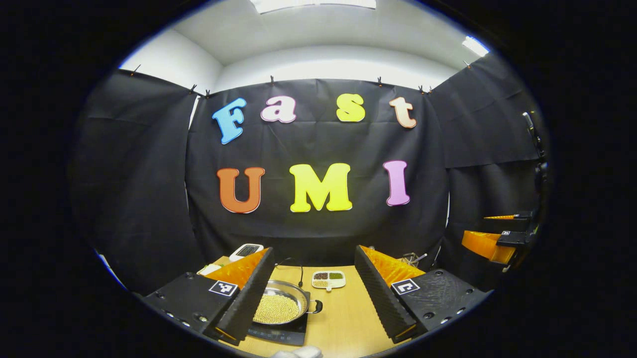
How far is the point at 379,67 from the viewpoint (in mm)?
922

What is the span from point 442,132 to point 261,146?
121.2cm

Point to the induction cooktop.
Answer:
(283,334)

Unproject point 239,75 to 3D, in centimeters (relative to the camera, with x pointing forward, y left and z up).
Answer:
(93.0, 66.2, 101.9)

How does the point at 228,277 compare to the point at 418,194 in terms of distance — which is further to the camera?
the point at 418,194

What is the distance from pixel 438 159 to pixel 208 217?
4.988 feet

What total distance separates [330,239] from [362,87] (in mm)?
1120

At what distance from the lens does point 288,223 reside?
0.816 metres

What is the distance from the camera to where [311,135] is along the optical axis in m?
0.860

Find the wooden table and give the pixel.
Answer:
(343, 318)

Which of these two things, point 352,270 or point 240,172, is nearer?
point 352,270

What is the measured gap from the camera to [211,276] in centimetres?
7.1

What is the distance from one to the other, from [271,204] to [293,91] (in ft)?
2.664

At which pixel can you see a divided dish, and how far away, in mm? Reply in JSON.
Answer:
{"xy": [328, 279], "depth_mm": 599}

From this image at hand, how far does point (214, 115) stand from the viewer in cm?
86.4

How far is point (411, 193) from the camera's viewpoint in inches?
32.55

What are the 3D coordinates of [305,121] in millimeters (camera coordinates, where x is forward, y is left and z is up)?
(863, 71, 403)

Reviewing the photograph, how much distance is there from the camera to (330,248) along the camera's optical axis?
81.0 centimetres

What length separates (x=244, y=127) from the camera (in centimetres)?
85.6

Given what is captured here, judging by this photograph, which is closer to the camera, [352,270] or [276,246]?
[352,270]
